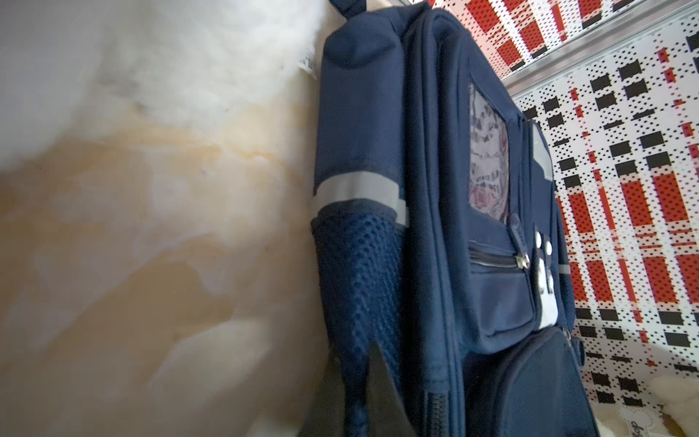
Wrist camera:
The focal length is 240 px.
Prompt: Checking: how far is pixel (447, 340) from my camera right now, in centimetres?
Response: 9.5 centimetres

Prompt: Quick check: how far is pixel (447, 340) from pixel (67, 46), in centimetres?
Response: 14.8 centimetres

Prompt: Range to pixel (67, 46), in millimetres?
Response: 67 millimetres

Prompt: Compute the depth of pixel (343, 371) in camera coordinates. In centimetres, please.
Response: 7.8 centimetres

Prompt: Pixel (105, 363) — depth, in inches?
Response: 2.5 inches

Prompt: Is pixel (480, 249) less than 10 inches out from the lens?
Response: yes

